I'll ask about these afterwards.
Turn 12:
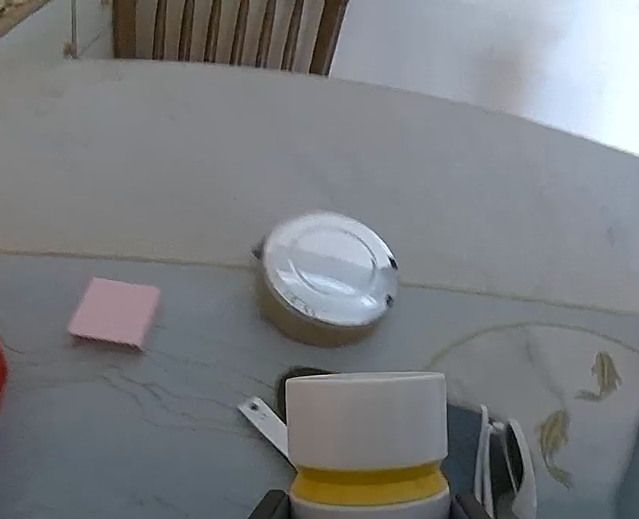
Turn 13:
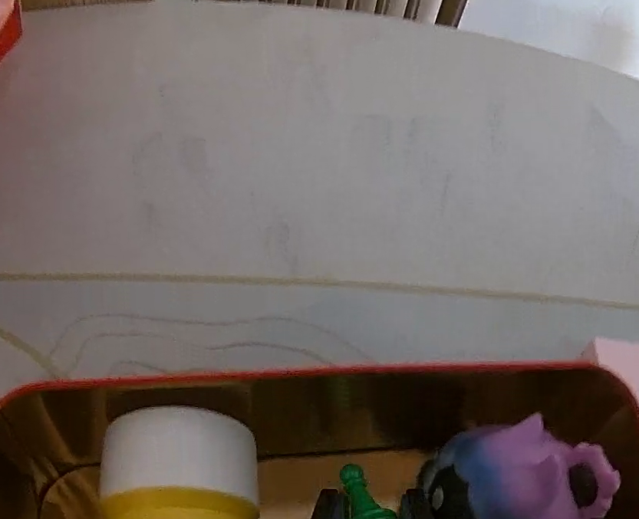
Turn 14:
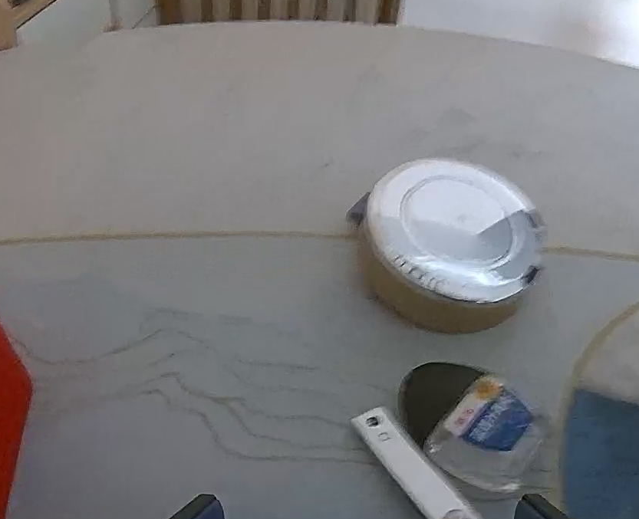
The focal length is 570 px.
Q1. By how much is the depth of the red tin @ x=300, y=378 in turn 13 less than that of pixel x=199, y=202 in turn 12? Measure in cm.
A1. 24.4 cm

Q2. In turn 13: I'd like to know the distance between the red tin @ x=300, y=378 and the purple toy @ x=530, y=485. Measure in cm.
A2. 6.6 cm

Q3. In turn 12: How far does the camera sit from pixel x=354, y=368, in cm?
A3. 29.7 cm

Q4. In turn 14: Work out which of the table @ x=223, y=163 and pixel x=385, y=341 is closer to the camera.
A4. pixel x=385, y=341

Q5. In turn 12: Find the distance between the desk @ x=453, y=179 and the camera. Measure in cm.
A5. 46.4 cm

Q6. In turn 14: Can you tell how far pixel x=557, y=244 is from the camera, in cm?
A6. 26.8 cm

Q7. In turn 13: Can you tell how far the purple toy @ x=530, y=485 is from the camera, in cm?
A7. 13.2 cm

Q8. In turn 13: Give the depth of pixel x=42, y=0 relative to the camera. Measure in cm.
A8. 43.1 cm

